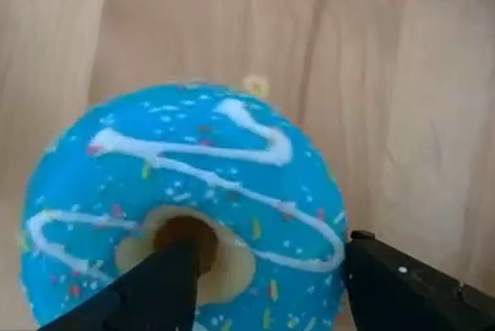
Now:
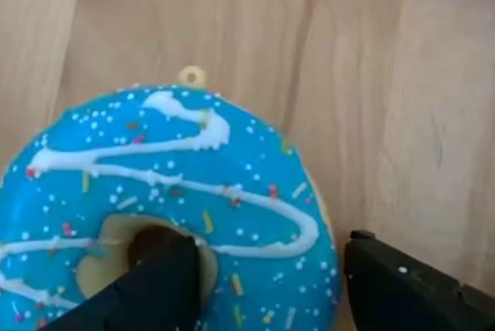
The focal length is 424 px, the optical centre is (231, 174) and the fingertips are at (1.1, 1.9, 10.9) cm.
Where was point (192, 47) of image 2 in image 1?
[209, 58]
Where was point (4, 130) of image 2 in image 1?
[38, 137]
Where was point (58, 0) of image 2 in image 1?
[84, 16]
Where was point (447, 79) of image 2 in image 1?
[446, 88]
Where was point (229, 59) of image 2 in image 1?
[243, 68]
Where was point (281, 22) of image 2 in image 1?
[291, 33]
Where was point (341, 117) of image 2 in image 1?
[347, 121]
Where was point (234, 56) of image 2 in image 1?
[248, 65]
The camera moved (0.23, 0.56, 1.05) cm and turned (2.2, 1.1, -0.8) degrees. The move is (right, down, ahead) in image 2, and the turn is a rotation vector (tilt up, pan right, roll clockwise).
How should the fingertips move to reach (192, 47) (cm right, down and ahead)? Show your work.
Same point in image 1: (209, 58)
Lens distortion: small
With the camera's turn undone = (209, 58) rotated by (-2.2, -1.1, 0.8) degrees = (203, 75)
Parallax in y = 75 - 47 = 28 px
Pixels from centre = 75 - 174 = -99 px
Depth = (focal length × move down - pixels from centre × move ahead) / parallax = (424 × 0.56 - (-99) × 1.05) / 28 = (237.44 - (-103.95)) / 28 = 341.39 / 28 = 12.2 cm
Right of the camera = (x - centre x) × depth / focal length = (192 - 231) × 12.2 / 424 = -1.1 cm
Down from the camera = (y - centre y) × depth / focal length = (47 - 174) × 12.2 / 424 = -3.7 cm
Offset = (right, down, depth) - fingertips = (-1.1, -3.7, 12.2) - (1.1, 1.9, 10.9) = (-2.2, -5.6, 1.3) cm
If I closed now, would that point be between the fingertips? no
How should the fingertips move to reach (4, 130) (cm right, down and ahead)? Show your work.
Same point in image 1: (38, 137)
Lens distortion: small
With the camera's turn undone = (38, 137) rotated by (-2.2, -1.1, 0.8) degrees = (29, 150)
Parallax in x = 29 - 4 = 25 px
Pixels from centre = 29 - 231 = -202 px
Depth = (focal length × move right - pixels from centre × move ahead) / parallax = (424 × 0.23 - (-202) × 1.05) / 25 = (97.52 - (-212.1)) / 25 = 309.62 / 25 = 12.4 cm
Right of the camera = (x - centre x) × depth / focal length = (4 - 231) × 12.4 / 424 = -6.6 cm
Down from the camera = (y - centre y) × depth / focal length = (130 - 174) × 12.4 / 424 = -1.3 cm
Offset = (right, down, depth) - fingertips = (-6.6, -1.3, 12.4) - (1.1, 1.9, 10.9) = (-7.7, -3.2, 1.5) cm
If I closed now, would that point be between the fingertips? no
